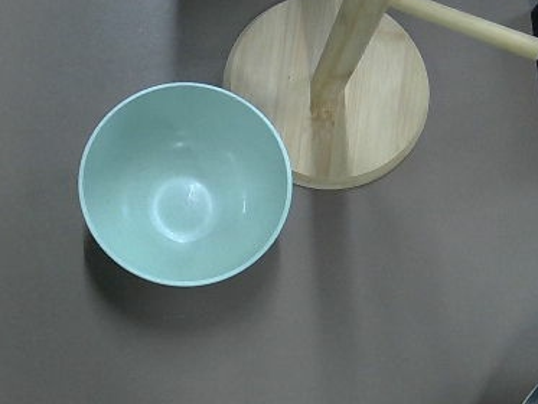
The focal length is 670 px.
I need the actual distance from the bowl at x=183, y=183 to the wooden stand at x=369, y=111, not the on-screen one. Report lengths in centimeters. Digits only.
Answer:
14.5
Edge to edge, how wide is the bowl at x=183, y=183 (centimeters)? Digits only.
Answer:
13.5
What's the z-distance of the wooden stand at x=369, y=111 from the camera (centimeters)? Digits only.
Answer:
48.2
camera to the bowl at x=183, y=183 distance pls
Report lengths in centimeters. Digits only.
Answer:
46.8
